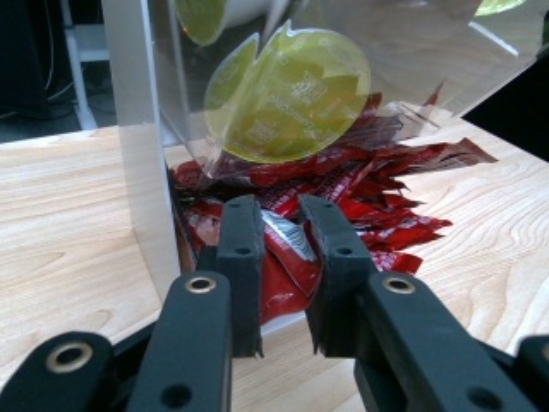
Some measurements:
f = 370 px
Query: Do you think point (36, 198) or the yellow-lidded cups at (289, 95) is closer to the camera?
Result: the yellow-lidded cups at (289, 95)
Query: Do you think point (330, 256) or point (446, 28) is closer to the camera?
Result: point (330, 256)
Query: Do you think the red packet at (287, 249) or point (462, 201) is closer to the camera?
Result: the red packet at (287, 249)
Query: Do you think point (268, 196) or point (532, 19) is closer to the camera?
Result: point (532, 19)
Query: How far is the red packet at (287, 249) from the yellow-lidded cups at (289, 95) in cm?
Result: 4.9 centimetres
Query: How far is point (126, 316) from me, looking through this camera in cm?
Result: 22.5 centimetres
